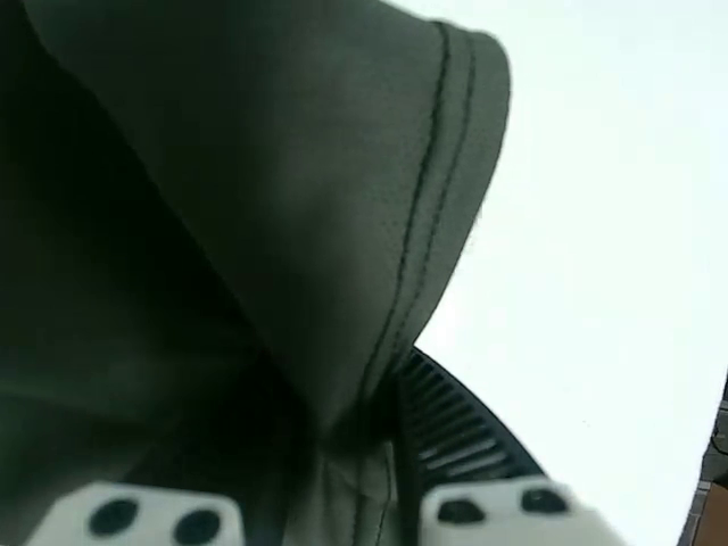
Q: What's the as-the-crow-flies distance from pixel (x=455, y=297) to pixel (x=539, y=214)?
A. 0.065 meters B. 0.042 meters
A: A
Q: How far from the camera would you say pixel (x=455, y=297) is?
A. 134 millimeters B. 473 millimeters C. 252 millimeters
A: C
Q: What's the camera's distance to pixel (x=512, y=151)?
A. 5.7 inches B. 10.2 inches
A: B
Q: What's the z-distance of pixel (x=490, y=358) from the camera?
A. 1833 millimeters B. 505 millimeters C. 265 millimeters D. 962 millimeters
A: C
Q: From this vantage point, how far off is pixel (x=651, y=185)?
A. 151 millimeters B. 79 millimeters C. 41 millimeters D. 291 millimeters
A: D
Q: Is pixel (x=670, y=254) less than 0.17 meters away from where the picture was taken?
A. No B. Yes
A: A
